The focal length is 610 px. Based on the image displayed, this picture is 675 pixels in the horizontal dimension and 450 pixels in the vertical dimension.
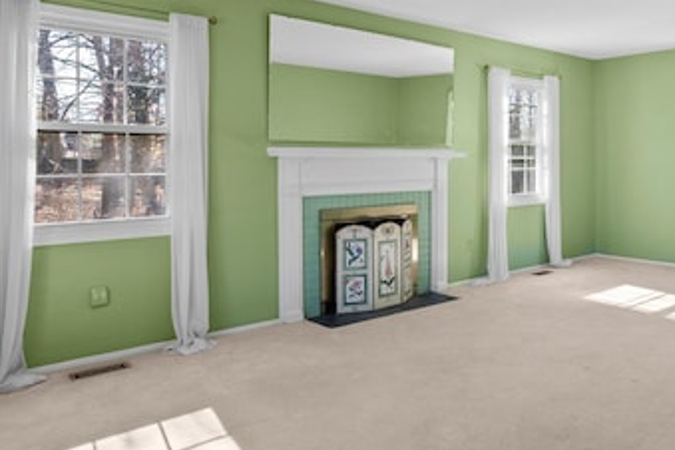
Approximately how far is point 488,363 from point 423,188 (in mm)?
2236

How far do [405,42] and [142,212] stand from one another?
2606mm

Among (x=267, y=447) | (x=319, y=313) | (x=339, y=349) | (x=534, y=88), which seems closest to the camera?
(x=267, y=447)

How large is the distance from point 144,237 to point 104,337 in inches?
25.0

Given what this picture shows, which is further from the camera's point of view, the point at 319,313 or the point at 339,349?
the point at 319,313

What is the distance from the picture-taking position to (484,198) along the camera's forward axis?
6.09 meters

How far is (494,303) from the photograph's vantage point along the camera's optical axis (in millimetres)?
5172

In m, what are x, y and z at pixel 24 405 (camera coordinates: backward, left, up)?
(-3.57, 1.52, -0.88)

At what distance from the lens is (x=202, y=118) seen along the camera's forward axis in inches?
168

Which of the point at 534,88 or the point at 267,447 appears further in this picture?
the point at 534,88

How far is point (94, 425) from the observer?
325 cm

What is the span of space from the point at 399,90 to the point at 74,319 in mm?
3009

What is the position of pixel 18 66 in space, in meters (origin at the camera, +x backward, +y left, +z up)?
(-3.74, 1.74, 0.91)

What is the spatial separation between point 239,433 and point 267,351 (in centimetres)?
118

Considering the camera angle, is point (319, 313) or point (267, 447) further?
point (319, 313)

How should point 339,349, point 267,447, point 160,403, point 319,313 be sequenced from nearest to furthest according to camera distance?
point 267,447 < point 160,403 < point 339,349 < point 319,313

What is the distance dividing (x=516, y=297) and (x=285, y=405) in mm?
2763

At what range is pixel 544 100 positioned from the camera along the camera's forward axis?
21.2 feet

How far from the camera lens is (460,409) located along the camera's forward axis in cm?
306

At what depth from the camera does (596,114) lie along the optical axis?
23.2ft

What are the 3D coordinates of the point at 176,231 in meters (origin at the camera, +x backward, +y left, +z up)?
(-4.26, 1.00, -0.02)

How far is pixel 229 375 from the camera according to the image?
3804 millimetres

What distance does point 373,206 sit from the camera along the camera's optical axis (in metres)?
5.29
